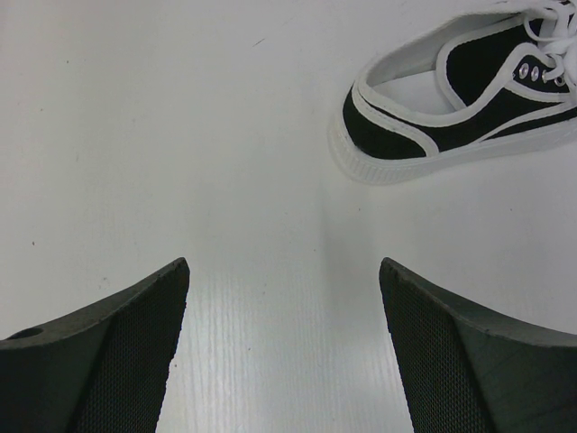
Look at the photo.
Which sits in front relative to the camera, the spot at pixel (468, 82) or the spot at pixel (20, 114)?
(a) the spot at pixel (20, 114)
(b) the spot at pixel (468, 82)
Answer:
(b)
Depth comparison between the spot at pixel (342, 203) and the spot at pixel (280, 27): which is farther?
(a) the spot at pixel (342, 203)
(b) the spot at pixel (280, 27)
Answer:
(b)
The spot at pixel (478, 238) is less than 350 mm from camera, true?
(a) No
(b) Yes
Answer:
(b)
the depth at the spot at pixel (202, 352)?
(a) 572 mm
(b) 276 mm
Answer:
(b)
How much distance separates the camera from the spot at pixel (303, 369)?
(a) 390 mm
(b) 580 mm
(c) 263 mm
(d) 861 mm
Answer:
(c)
